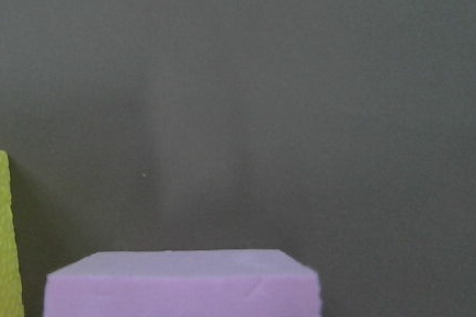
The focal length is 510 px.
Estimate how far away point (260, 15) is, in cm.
19.0
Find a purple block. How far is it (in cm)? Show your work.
Pixel: (168, 309)
Edge pixels: (45, 309), (319, 309)
Apparent span = 319 - 45 = 274 px
Real span ≈ 6.2 cm
Distance = focal length × real span / apparent span = 510 × 6.2 / 274 = 11.5 cm
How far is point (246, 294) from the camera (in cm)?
11.6
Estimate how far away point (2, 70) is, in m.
0.191
